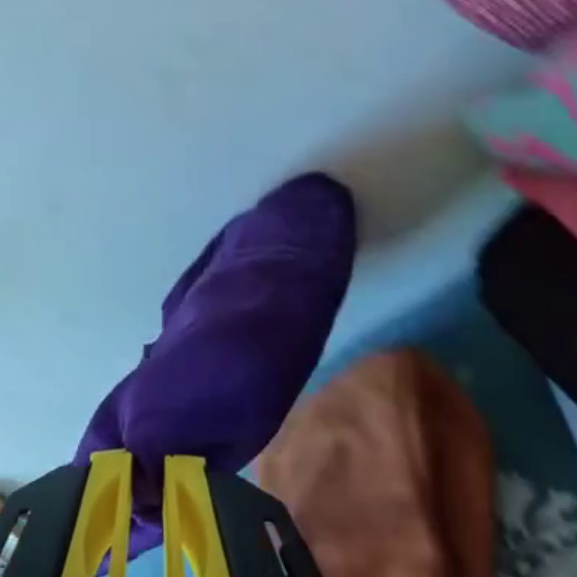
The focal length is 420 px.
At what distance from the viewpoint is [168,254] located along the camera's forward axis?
2.203ft

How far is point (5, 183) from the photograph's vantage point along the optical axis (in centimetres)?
57.1

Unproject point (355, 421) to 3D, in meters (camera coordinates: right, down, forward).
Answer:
(0.075, 0.135, 0.443)

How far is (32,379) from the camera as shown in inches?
33.68

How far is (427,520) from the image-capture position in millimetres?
333

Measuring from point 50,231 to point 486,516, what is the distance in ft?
2.308

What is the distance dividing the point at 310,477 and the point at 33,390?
0.782 meters

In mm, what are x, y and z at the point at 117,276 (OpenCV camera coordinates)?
(-283, -32, 697)

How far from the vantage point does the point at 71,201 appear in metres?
0.603

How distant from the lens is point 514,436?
430mm

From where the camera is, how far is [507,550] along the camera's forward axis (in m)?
0.346

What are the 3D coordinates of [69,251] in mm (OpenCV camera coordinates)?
(-349, -82, 656)

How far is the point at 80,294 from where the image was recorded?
0.715 m

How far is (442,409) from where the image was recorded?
1.398 feet

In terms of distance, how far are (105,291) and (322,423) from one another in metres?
0.458
